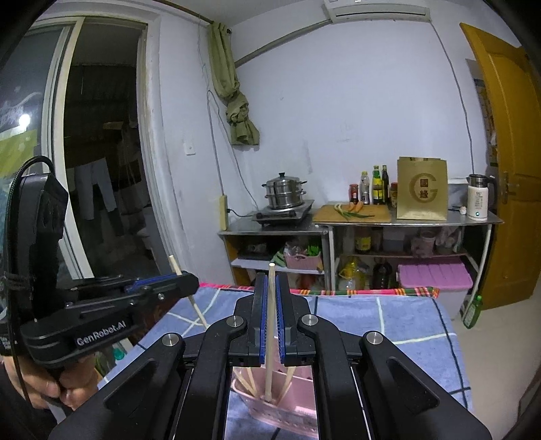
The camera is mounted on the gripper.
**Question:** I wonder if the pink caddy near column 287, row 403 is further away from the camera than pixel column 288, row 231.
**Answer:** No

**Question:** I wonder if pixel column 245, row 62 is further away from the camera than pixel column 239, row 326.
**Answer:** Yes

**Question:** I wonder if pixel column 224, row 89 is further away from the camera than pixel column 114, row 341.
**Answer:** Yes

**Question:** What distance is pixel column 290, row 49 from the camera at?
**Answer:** ~1191 millimeters

